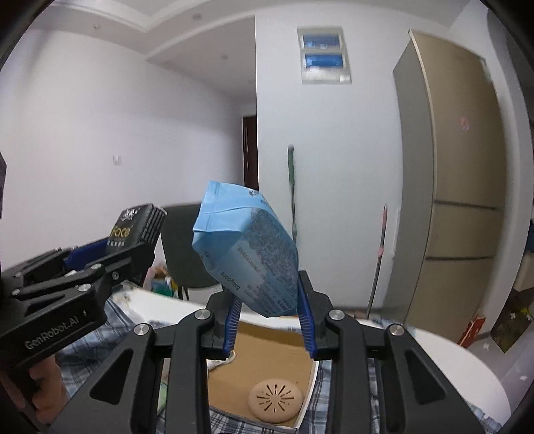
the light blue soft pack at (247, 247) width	3.8 centimetres
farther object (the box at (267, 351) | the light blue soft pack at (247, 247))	The box
